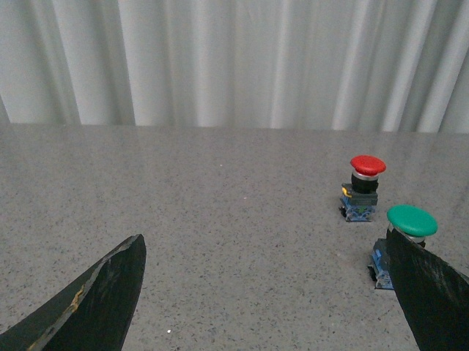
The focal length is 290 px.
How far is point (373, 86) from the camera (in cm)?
63.0
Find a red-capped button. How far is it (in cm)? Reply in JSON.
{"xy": [367, 164], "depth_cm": 33.0}
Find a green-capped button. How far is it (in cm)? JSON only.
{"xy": [409, 219], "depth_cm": 24.3}
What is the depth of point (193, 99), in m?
0.65
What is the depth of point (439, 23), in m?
0.56
